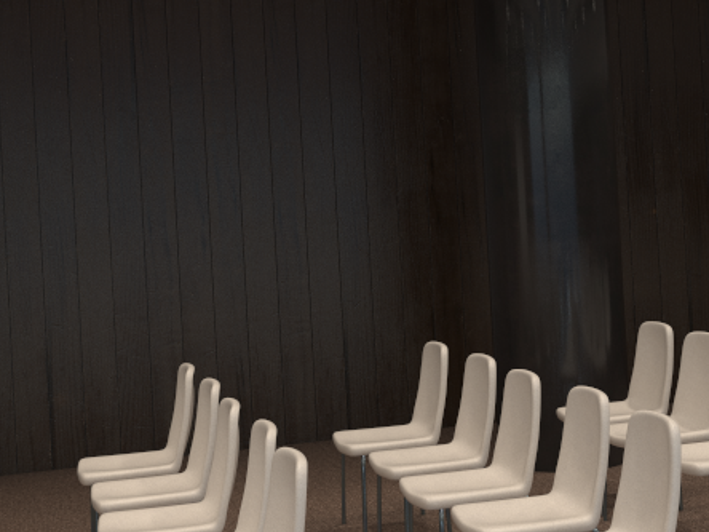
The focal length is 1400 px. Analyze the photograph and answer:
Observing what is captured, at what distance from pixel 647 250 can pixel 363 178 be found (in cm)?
216

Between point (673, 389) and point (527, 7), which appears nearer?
point (527, 7)

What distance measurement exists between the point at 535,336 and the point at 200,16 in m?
3.09

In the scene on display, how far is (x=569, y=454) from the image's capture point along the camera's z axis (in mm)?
5399

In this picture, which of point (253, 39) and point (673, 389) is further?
point (673, 389)

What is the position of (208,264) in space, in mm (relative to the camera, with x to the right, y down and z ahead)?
(-951, -18, 9217)

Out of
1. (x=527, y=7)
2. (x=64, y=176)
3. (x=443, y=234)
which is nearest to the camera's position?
(x=527, y=7)

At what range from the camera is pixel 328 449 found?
9.15 metres

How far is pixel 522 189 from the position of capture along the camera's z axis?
7.98 metres

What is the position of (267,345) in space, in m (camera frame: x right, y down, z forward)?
(-0.57, 0.52, 9.34)

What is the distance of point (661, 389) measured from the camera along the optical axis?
7173 mm

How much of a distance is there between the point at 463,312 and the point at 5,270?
3049mm

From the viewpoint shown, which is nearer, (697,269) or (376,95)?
(376,95)

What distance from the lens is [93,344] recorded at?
9.06m

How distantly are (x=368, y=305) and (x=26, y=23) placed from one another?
114 inches

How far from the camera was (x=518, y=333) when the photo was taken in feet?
26.5

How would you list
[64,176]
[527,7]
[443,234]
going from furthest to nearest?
1. [443,234]
2. [64,176]
3. [527,7]

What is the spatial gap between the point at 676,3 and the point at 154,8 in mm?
3748

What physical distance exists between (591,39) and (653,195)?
231 cm

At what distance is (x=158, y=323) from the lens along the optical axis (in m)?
9.16

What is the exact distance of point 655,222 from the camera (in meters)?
9.98

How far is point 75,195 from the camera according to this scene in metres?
9.00

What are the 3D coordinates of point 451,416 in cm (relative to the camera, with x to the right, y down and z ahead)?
(67, 102, 967)
